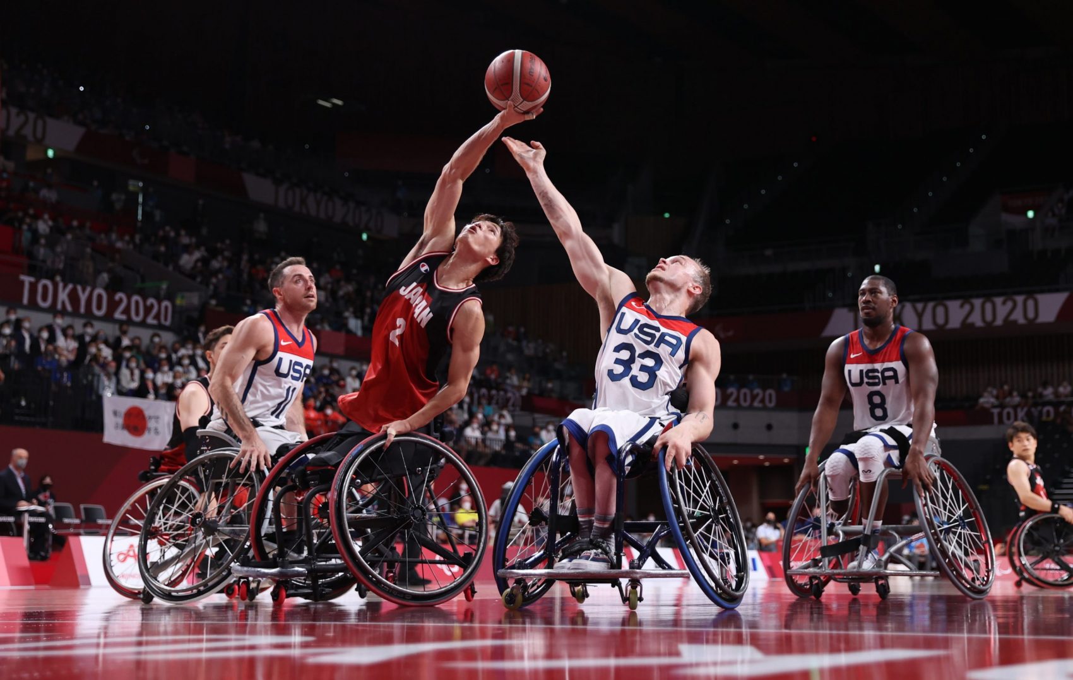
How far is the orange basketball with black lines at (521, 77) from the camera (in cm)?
498.0
